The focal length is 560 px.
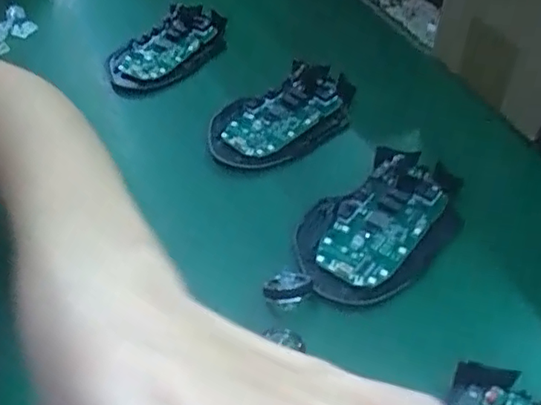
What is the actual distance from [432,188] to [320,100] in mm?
110

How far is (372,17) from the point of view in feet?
1.476

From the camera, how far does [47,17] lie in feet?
1.775

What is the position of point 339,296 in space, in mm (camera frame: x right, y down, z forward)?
(36, 49, 294)

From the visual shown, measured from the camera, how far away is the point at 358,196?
336mm

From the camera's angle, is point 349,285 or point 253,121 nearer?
point 349,285

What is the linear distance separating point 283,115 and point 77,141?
168 mm

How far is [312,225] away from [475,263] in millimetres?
95

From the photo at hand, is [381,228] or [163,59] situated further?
[163,59]

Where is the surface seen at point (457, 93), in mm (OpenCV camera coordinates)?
(160, -93, 479)

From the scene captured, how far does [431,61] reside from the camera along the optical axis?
0.432 m

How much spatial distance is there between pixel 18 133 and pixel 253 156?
0.519ft

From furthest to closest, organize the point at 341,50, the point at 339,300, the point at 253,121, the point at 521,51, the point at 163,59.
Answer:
the point at 341,50 > the point at 163,59 > the point at 253,121 > the point at 521,51 > the point at 339,300

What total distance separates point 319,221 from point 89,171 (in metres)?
0.149

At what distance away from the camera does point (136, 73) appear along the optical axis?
0.435 metres

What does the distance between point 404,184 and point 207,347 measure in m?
0.210

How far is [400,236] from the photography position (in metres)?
0.316

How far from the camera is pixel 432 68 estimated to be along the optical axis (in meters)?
0.446

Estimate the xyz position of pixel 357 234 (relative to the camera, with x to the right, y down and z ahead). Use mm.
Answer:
(49, 18, 315)

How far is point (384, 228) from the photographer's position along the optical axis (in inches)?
12.53

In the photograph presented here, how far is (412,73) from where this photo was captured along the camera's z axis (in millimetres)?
512

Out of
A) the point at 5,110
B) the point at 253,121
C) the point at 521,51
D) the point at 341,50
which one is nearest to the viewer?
the point at 5,110
